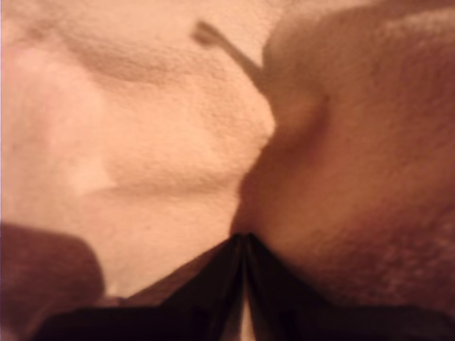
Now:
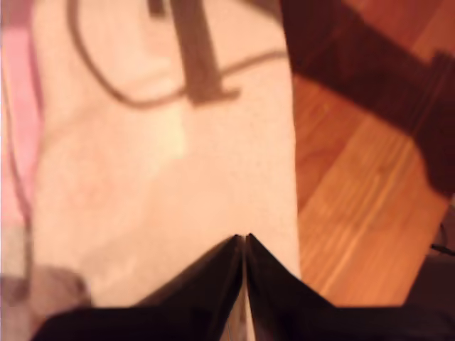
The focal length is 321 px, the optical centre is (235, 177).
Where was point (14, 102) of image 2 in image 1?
out of view
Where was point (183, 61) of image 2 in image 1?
out of view
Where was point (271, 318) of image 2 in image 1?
on the gripper
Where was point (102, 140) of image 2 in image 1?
out of view
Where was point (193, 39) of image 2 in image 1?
out of view
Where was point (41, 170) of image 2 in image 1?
out of view
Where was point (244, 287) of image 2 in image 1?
moved
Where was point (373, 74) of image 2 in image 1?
out of view
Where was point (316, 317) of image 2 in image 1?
on the gripper
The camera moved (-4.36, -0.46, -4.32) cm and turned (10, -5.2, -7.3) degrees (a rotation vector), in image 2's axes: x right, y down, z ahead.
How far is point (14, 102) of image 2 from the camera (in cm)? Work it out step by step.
Same point in image 1: out of view, so can't triangulate
Depth ≈ 12.2 cm
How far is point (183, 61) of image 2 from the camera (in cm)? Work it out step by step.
Same point in image 1: out of view, so can't triangulate
Depth ≈ 14.1 cm
